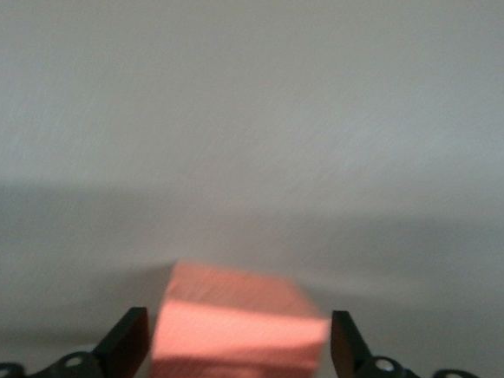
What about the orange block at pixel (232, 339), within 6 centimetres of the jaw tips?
Yes
